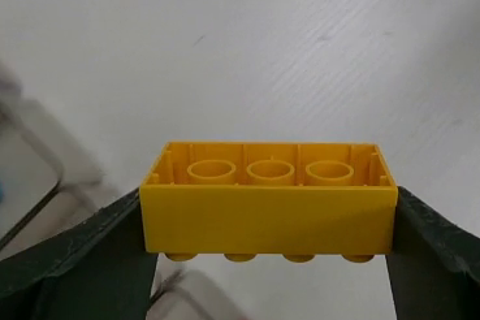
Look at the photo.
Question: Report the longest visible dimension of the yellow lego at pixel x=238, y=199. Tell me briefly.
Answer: I'd put the yellow lego at pixel x=238, y=199 at 6.4 cm.

